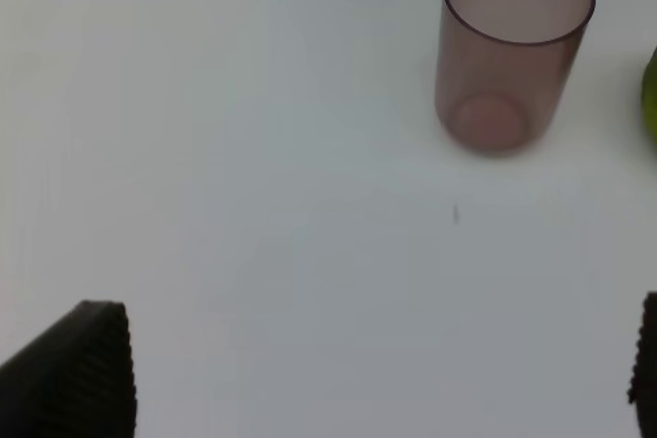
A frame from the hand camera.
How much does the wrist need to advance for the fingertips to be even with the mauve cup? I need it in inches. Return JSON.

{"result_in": 9.4}

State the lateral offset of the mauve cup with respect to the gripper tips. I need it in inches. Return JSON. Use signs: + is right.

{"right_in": 2.5}

